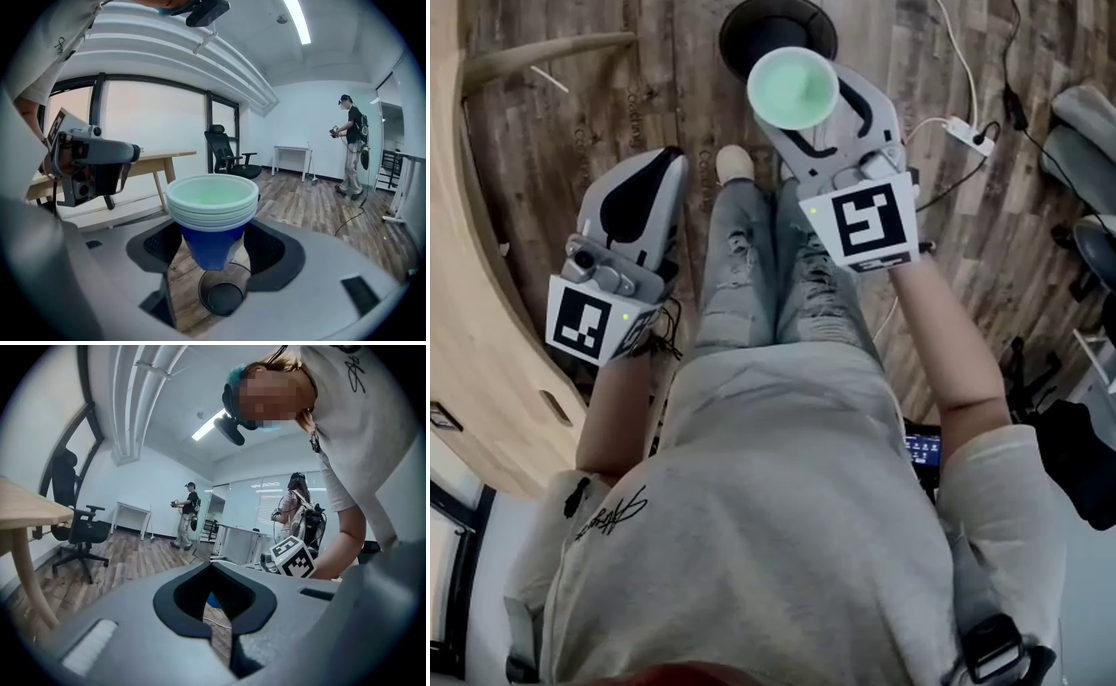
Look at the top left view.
1. If I'm looking through this camera, how far away is the point at (250, 78)? Answer in metres. Round it. Reply in plain English.
The point at (250, 78) has a depth from the camera of 1.5m.
2. From the camera's point of view, is the point at (126, 188) more than 2m away? Return a boolean.
False
3. Tell me the distance from the viewpoint to the point at (145, 175). Answer in metres. Round it. Reply in plain English.
The camera is separated from the point at (145, 175) by 1.3m.
4. Work out how far the point at (302, 142) is from the camera's viewpoint. Answer in metres. Round it. Reply in plain English.
The estimated depth of the point at (302, 142) from the camera is 2.0m.
